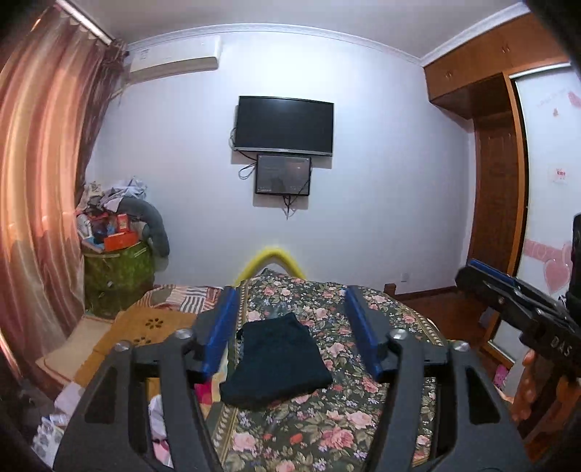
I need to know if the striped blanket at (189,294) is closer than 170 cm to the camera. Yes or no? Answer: Yes
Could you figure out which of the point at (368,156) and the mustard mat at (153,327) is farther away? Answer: The point at (368,156)
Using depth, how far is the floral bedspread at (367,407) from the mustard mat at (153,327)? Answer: 77 cm
